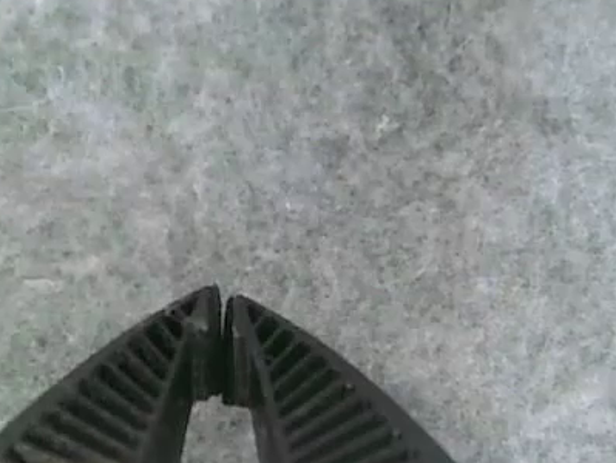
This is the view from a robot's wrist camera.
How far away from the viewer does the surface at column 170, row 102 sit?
Approximately 123 millimetres.
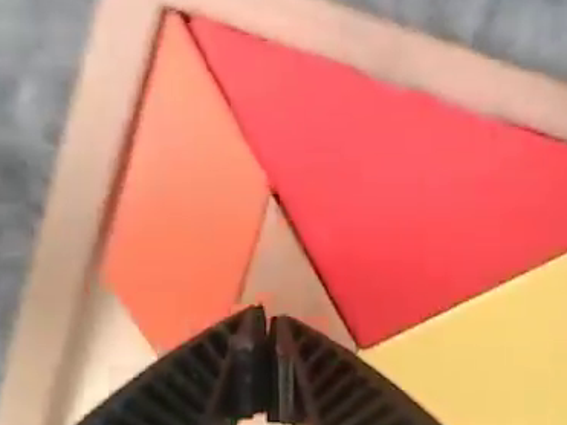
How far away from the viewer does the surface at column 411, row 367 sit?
Approximately 132 millimetres.
